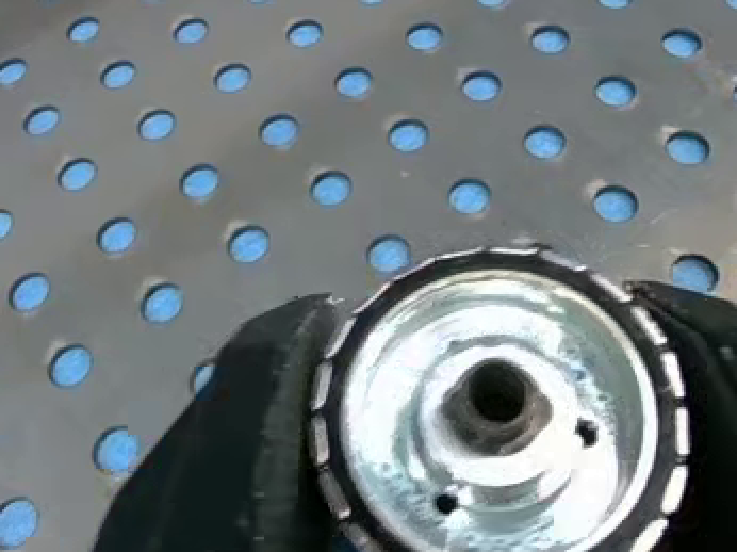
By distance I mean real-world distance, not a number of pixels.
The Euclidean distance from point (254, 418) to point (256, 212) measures 66 millimeters.
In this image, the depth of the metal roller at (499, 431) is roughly 84 millimeters.
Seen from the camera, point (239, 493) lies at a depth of 71 millimeters.
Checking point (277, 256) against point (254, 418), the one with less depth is point (254, 418).
